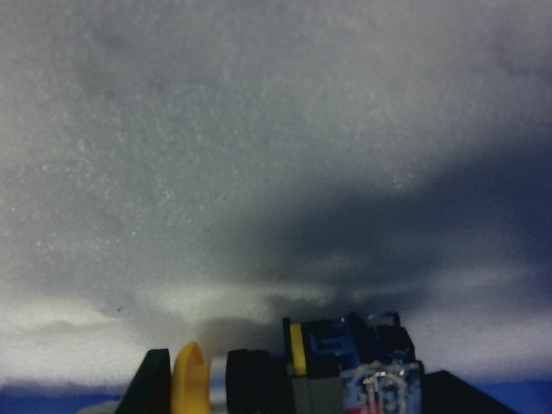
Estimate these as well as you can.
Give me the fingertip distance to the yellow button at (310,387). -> Around 33 mm
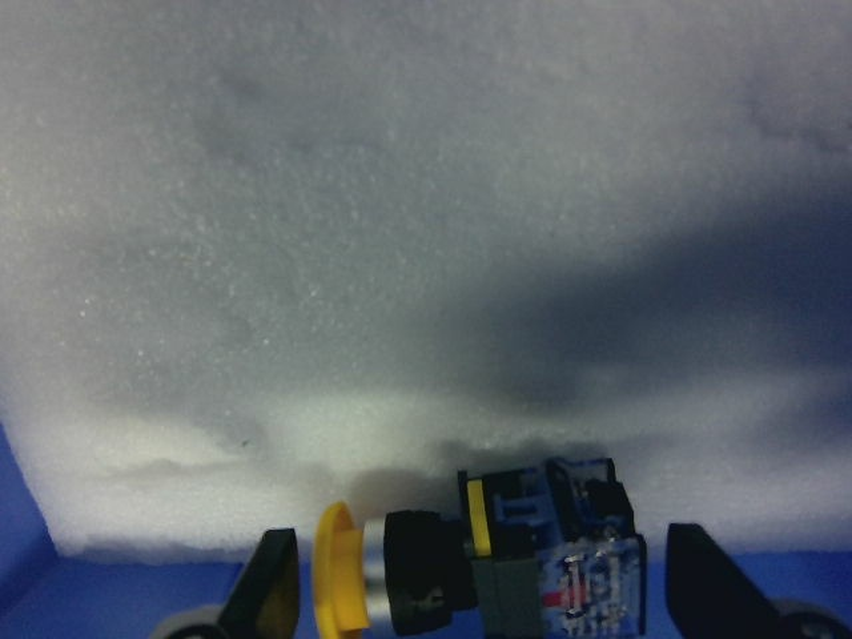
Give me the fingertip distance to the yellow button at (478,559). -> Around 19 mm
